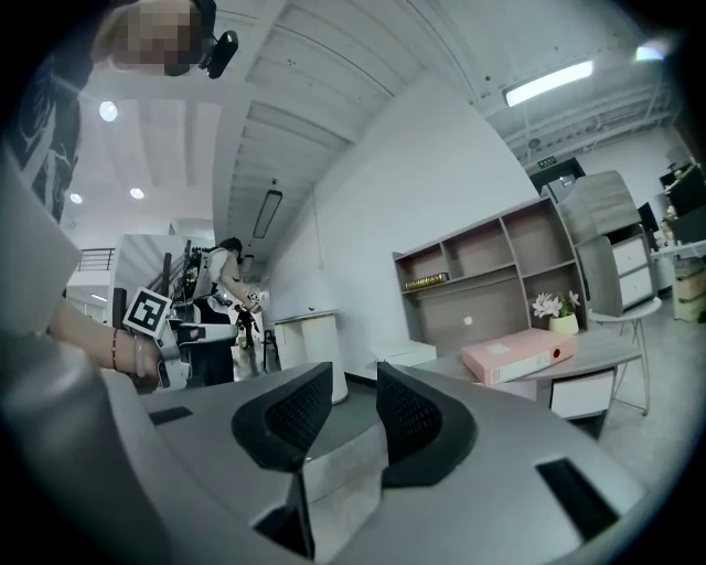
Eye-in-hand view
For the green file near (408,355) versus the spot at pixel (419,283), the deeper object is the spot at pixel (419,283).
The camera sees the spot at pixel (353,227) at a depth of 1552 mm.
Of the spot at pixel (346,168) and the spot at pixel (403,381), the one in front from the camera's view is the spot at pixel (403,381).
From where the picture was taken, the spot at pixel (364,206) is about 1435 mm away.
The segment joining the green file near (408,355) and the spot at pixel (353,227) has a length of 1246 mm.
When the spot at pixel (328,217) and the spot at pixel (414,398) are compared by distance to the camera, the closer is the spot at pixel (414,398).
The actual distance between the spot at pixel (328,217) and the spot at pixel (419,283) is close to 1463 mm.
